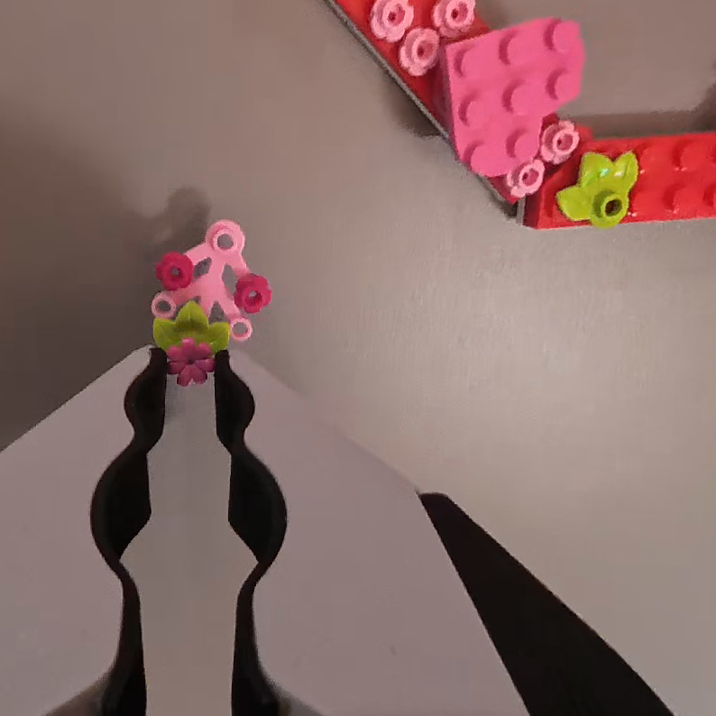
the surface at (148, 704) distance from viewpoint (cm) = 19.8
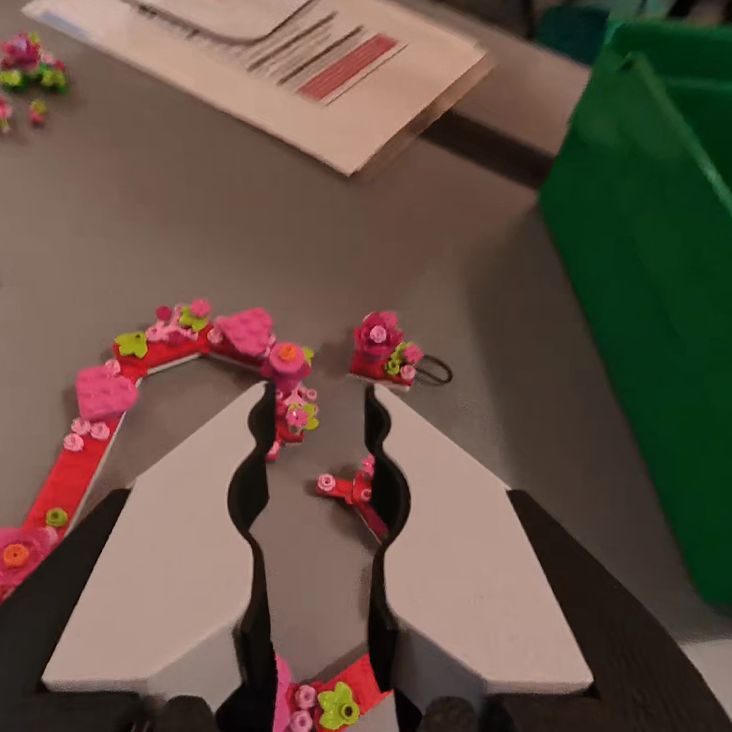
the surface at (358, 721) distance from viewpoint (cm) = 17.6
